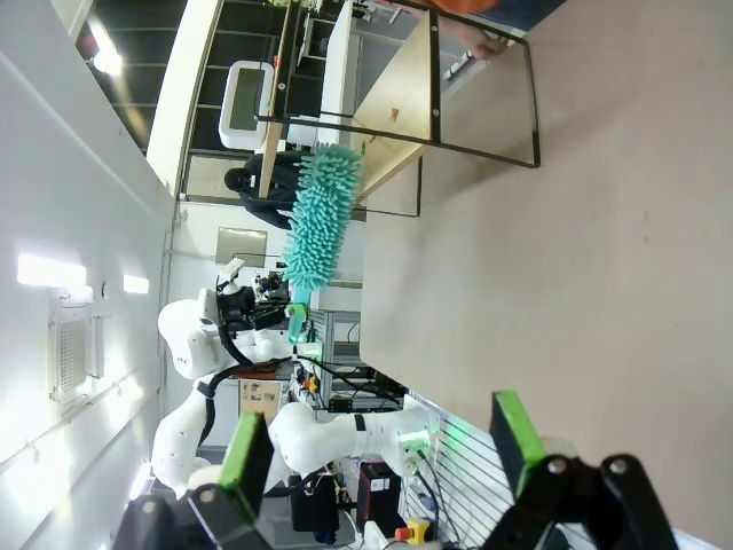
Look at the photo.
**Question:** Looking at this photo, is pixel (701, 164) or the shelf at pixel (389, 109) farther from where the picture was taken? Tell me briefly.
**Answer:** The shelf at pixel (389, 109) sits farther back.

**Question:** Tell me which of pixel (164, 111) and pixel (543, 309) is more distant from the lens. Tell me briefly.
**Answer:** My answer is pixel (164, 111).

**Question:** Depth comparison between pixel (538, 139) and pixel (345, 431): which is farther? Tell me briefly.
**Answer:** Looks like pixel (345, 431).

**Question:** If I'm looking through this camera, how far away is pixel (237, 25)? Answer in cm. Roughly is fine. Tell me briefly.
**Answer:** Looks like 502 cm.

